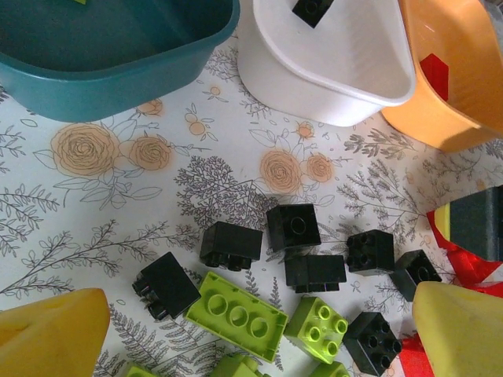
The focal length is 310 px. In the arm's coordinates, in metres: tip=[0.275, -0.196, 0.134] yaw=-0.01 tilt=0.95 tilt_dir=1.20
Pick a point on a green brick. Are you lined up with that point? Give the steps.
Green brick: pixel (236, 306)
Spot straight below the gripper: (190, 310)
Offset right in the picture ~ 0.034 m
Offset up in the picture ~ 0.003 m
Picture right, in the arm's axes = (cos(yaw), sin(yaw)) = (cos(-0.01), sin(-0.01)) = (1.000, -0.010)
Picture up, in the arm's axes = (-sin(yaw), cos(yaw)) = (0.010, 1.000)
Move = offset right * picture right + offset up * picture up = 0.034 * (1.000, -0.010) + 0.003 * (0.010, 1.000) = (0.034, 0.003) m
Goal = tip + move = (0.275, -0.196) + (0.034, 0.003) = (0.309, -0.193) m
Length of the move = sqrt(0.034**2 + 0.003**2) = 0.034 m
Lined up (within 0.02 m)? 0.034 >= 0.02, so no
